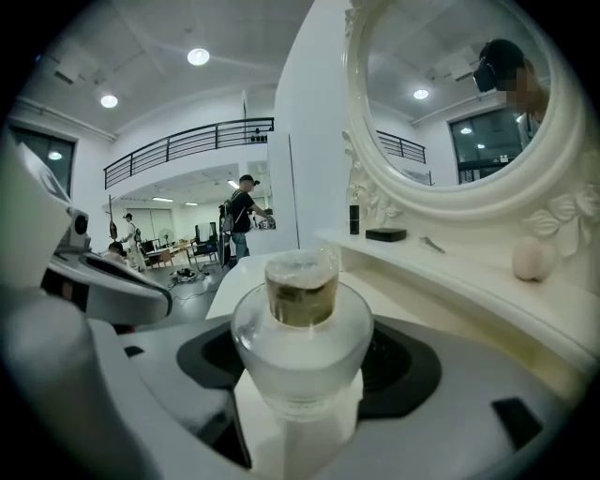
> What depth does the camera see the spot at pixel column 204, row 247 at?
Approximately 2.80 metres.
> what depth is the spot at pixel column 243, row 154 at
That's 3.24 metres.
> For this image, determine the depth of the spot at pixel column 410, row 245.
Its depth is about 0.21 metres.
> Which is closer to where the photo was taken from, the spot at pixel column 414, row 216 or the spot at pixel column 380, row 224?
That's the spot at pixel column 414, row 216.
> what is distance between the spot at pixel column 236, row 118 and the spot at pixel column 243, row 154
About 1.39 metres, straight-line.
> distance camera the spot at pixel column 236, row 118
3.22 metres or so.
